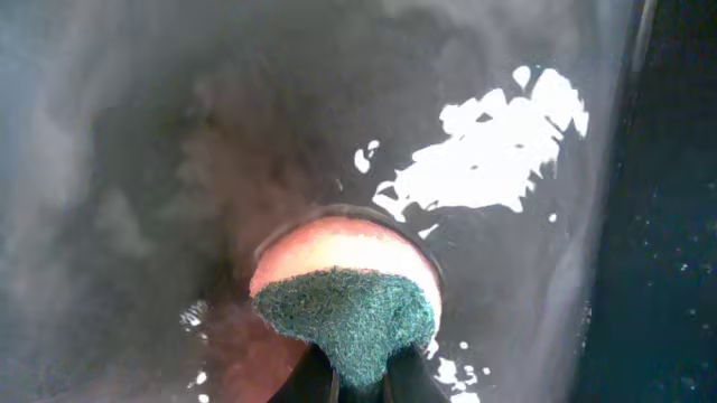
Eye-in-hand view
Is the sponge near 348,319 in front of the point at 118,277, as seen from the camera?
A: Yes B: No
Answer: A
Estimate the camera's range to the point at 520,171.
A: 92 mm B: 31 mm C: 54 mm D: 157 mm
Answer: A
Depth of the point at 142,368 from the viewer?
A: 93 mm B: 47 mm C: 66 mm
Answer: A
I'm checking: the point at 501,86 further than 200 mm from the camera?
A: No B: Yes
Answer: A
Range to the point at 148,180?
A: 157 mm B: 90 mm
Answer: B
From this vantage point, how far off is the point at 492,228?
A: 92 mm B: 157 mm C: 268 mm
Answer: A
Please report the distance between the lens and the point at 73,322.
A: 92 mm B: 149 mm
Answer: A
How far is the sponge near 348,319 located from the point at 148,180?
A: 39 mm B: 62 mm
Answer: B
